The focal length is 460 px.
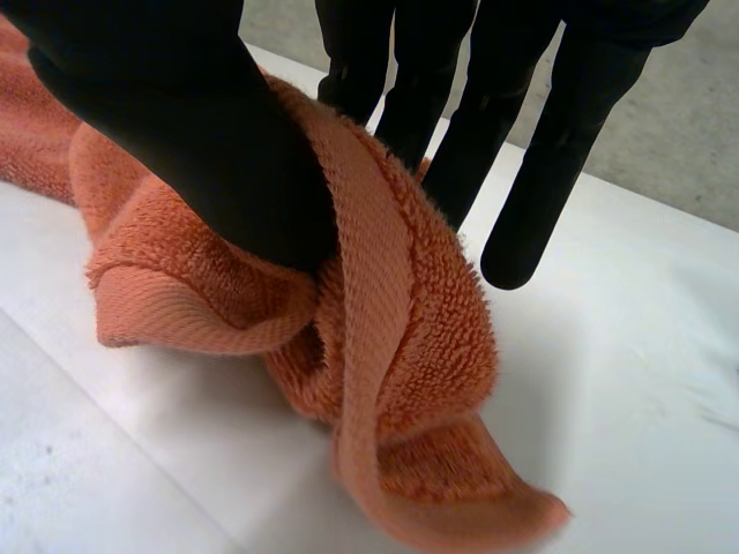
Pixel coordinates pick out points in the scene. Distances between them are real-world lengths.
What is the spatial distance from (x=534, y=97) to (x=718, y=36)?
0.564 feet

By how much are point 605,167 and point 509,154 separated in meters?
0.109

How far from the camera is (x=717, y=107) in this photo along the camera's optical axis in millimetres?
444

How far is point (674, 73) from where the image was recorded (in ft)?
1.485

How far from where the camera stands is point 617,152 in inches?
19.91

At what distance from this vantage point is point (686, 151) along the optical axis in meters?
0.471

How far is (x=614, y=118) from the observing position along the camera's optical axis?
494 mm

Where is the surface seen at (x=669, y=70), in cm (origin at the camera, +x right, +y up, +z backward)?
(30.6, 20.4, -45.4)

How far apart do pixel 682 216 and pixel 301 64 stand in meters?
0.500

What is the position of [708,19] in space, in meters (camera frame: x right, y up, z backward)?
(0.323, 0.240, -0.426)

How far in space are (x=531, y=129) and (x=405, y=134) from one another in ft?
1.521

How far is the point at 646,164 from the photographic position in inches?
19.46

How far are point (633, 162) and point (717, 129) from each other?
7.7cm

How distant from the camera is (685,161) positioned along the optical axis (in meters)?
0.474

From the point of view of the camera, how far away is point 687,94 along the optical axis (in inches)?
17.85

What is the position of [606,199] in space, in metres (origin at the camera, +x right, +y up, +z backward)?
(0.256, 0.079, -0.479)

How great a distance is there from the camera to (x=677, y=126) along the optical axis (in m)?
0.467
